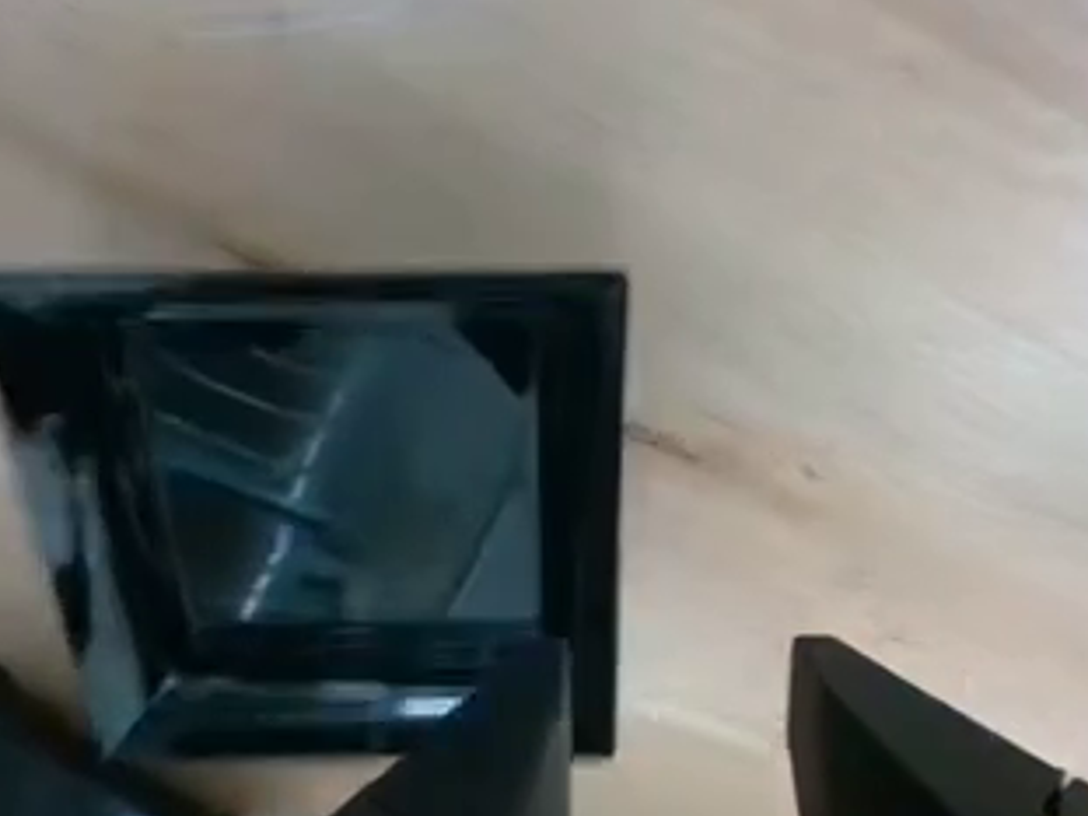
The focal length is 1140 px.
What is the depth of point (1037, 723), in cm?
15.9
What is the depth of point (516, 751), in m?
0.08
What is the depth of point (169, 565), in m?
0.13
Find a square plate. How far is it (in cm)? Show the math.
Position in the image: (323, 495)
Endpoints: (34, 516), (618, 513)
Size in pixels = √((618 − 34)² + (516 − 513)²) = 584 px
Actual size ≈ 6.8 cm
Distance from the camera = focal length × actual size ÷ size in pixels = 1140 × 6.8 ÷ 584 = 13.3 cm
